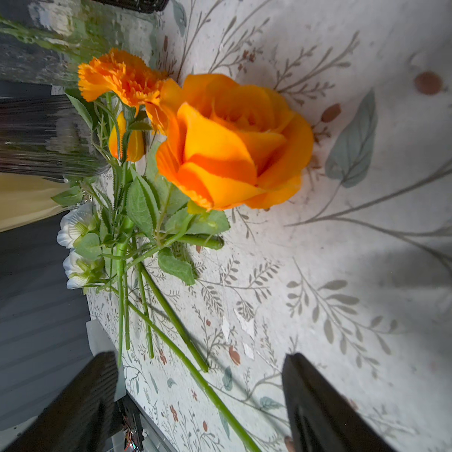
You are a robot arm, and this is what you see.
Q: What's the spacing between the jaw tips and the loose orange rose at <234, 140>?
1) 0.05 m
2) 0.08 m
3) 0.12 m
4) 0.19 m
A: 2
